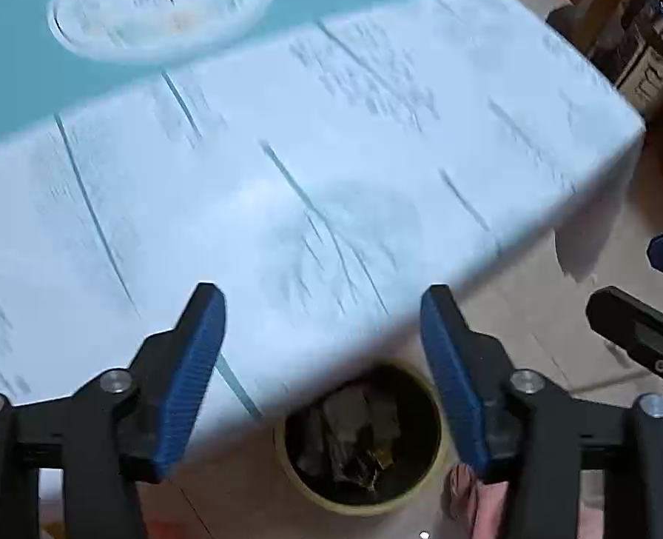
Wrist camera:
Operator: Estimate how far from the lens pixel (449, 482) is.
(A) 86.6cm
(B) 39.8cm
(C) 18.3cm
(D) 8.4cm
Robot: A
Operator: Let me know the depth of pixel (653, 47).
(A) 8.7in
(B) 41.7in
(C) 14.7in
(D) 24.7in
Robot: B
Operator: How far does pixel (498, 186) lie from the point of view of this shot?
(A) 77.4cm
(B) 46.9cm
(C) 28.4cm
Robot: C
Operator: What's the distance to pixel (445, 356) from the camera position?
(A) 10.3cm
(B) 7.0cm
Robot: A
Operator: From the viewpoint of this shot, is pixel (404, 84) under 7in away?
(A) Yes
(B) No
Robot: B
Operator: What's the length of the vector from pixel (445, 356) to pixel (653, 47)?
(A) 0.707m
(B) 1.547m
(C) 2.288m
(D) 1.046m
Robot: B
